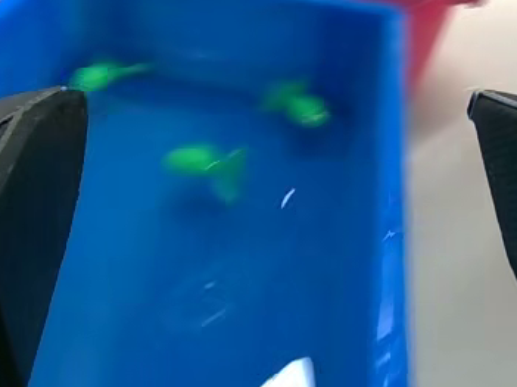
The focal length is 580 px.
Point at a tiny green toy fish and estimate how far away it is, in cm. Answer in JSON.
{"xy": [201, 161], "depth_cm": 28.3}
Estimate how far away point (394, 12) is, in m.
0.30
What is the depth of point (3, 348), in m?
0.07
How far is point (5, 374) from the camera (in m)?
0.07
